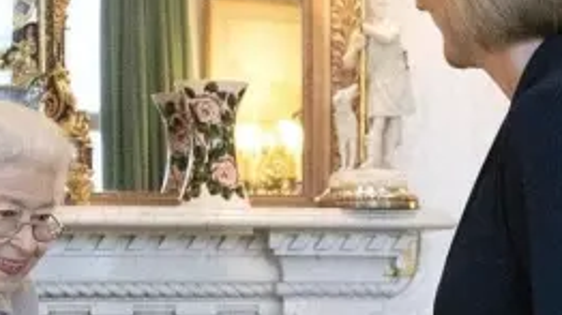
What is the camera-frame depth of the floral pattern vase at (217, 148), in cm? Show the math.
Edges: (213, 80), (213, 201)
True size across the line of sight ≈ 28.9 cm
Size in pixels = 201 - 80 = 121 px
Focal length ≈ 1530 px
Depth = focal length × true size / size in pixels = 1530 × 28.9 / 121 = 365.4 cm
